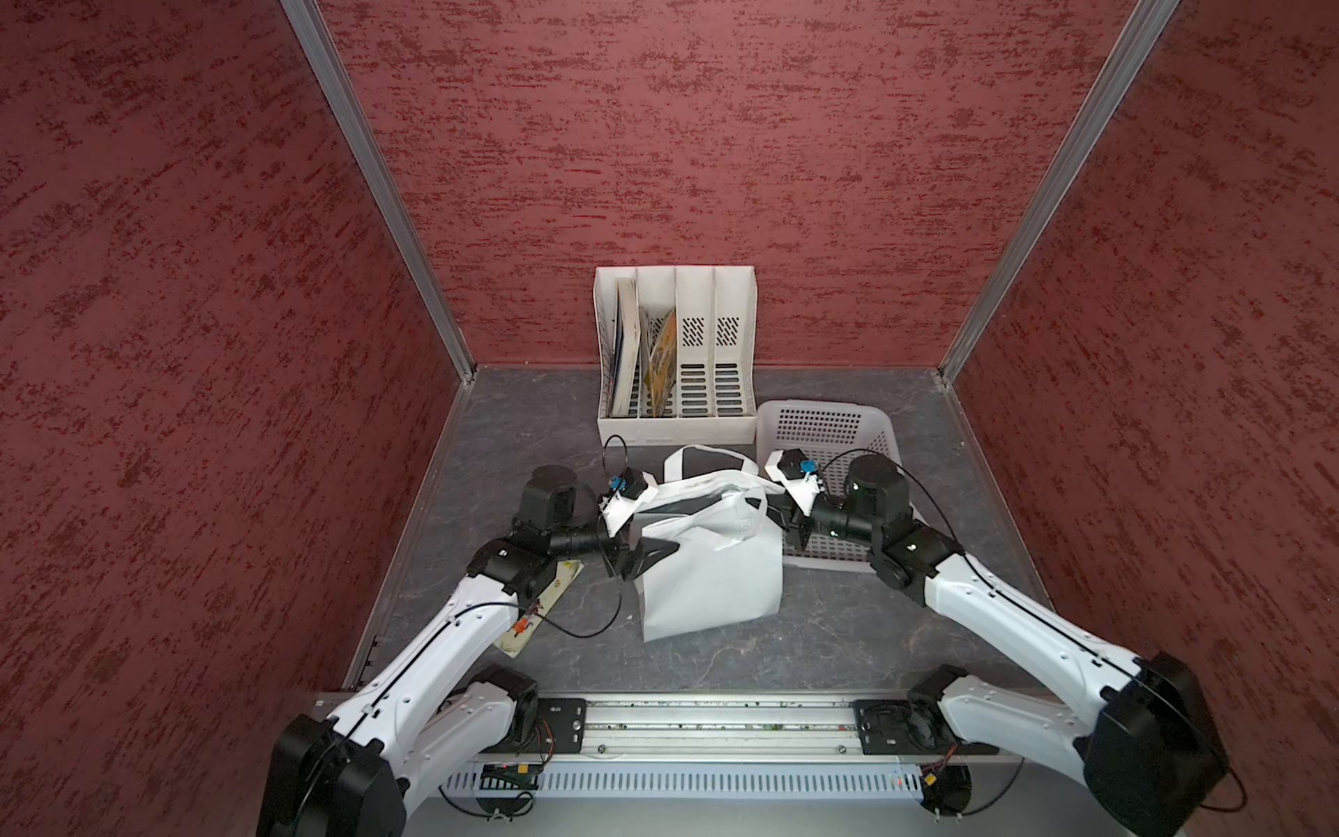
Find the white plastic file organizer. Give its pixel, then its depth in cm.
(675, 345), 104.8 cm
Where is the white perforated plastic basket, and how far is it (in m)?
(830, 434), 1.058 m
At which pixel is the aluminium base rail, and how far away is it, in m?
(622, 731), 0.764 m
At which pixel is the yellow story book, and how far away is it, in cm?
(659, 335), 96.9 cm
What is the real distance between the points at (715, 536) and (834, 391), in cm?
64.7
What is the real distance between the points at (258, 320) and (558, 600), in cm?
59.8
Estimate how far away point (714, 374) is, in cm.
118.5
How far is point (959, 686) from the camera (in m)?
0.647
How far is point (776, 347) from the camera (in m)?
1.223
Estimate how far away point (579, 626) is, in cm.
85.0
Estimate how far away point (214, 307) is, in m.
0.599
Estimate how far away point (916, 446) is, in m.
1.098
